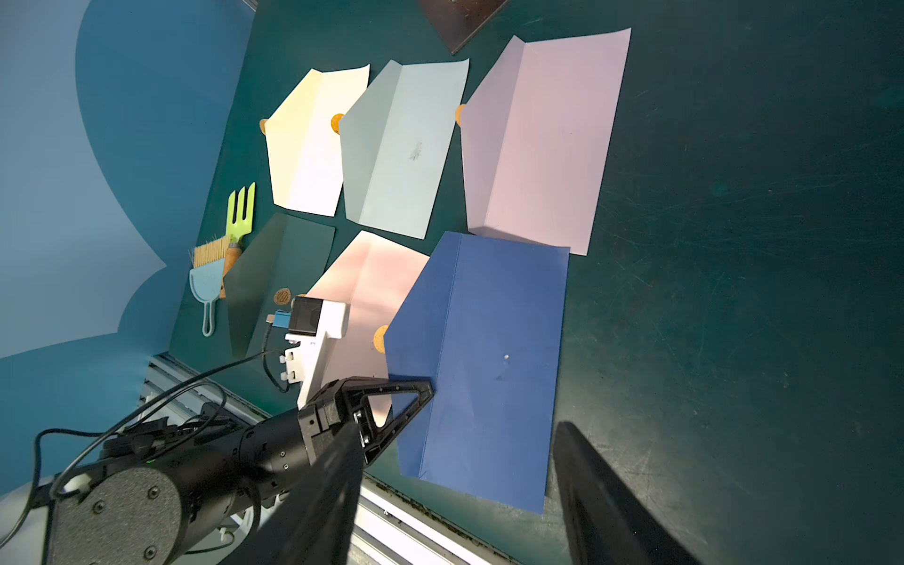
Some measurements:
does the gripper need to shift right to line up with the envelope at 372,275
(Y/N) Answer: N
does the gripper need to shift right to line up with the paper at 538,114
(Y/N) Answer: Y
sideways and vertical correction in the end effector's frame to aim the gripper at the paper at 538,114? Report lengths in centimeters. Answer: The gripper should go 9.2 centimeters right and 6.9 centimeters up.
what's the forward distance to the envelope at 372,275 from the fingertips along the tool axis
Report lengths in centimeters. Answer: Approx. 30.2 centimeters.
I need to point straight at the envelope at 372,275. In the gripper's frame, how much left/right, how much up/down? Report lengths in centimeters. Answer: Move 10.8 centimeters left and 10.9 centimeters down.
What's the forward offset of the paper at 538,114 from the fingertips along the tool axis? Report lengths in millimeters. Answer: About 324 millimeters along the axis.
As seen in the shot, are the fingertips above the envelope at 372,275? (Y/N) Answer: N.
